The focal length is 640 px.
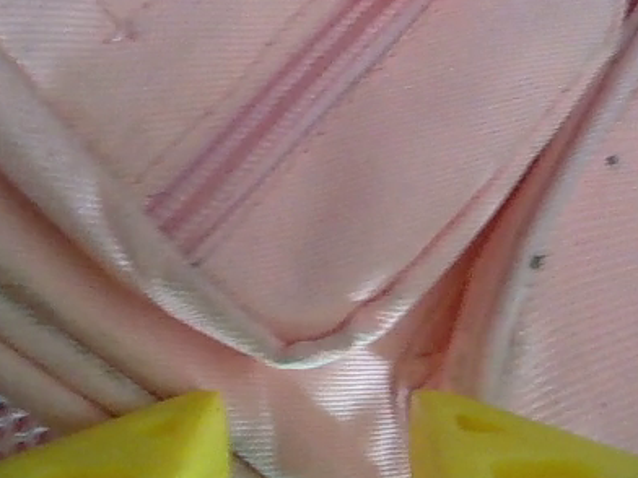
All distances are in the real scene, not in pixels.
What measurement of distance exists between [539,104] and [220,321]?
70mm

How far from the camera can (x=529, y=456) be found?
2.89 inches

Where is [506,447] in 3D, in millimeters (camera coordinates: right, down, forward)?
(21, 24, 75)

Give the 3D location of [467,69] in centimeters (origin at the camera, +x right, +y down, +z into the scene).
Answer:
(2.6, -2.9, 10.9)

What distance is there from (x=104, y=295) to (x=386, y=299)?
42 millimetres

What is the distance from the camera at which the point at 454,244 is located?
107mm

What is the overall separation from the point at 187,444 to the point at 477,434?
3.4cm

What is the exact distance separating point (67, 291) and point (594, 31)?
10.6cm

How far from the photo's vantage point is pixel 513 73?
4.44 inches

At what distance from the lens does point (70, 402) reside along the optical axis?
8.5 centimetres

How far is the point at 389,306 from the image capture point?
0.101m

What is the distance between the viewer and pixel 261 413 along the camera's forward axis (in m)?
0.099

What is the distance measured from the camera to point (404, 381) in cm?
11.5

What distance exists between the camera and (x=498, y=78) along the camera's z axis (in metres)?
0.112

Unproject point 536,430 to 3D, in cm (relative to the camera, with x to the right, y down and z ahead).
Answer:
(2.6, 2.3, 7.9)

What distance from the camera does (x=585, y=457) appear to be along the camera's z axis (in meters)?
0.073

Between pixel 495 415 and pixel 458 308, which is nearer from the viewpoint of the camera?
pixel 495 415

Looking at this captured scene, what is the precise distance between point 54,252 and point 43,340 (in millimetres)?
11

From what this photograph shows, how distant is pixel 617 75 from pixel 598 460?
0.091 metres
